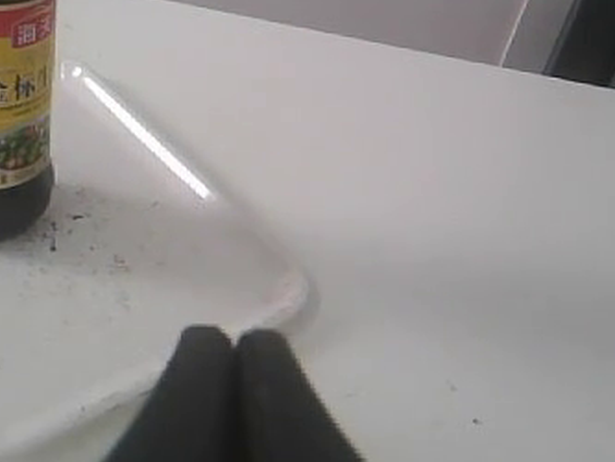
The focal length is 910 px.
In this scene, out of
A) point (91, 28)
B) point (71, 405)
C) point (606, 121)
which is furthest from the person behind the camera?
point (606, 121)

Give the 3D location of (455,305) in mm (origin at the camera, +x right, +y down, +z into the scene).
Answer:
(75, 38, 482)

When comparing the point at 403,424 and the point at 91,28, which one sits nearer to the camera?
the point at 403,424

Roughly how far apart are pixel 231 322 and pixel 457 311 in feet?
0.395

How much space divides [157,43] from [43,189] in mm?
220

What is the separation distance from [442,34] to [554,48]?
0.445 feet

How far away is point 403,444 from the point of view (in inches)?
15.95

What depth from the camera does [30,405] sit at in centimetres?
37.4

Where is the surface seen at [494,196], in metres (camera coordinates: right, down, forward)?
(0.113, -0.021, 0.567)

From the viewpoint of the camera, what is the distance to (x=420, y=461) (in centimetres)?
40.0

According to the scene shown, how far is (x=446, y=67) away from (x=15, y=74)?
386 millimetres

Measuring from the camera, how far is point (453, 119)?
24.74 inches

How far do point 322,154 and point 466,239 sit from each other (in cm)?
10.2

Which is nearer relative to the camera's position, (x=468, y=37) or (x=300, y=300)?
(x=300, y=300)

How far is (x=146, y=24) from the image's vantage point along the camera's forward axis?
643 millimetres

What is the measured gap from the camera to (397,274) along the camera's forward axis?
49.0cm

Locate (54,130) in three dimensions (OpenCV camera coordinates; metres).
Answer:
(-0.147, -0.058, 0.518)

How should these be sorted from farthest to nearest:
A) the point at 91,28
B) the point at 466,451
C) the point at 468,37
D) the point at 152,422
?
the point at 468,37 → the point at 91,28 → the point at 466,451 → the point at 152,422

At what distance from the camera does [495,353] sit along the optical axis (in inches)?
18.15

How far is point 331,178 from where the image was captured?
544 mm

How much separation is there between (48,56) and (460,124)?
320mm

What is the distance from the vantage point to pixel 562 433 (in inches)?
17.00

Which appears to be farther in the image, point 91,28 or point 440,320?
point 91,28
